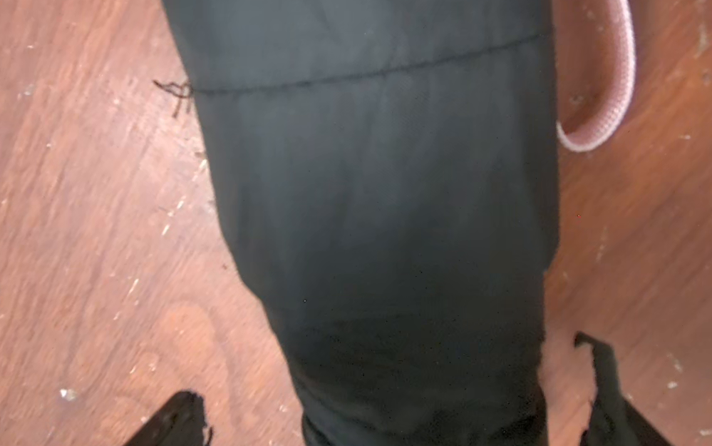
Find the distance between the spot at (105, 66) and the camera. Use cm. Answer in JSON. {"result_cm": 11.8}
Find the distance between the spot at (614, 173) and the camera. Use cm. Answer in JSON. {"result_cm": 10.0}
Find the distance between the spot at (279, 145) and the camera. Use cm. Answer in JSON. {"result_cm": 7.9}
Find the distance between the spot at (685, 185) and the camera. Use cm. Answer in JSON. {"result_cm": 9.8}
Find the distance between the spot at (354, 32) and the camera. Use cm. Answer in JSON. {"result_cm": 7.0}
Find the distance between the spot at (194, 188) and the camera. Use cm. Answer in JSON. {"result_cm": 12.4}
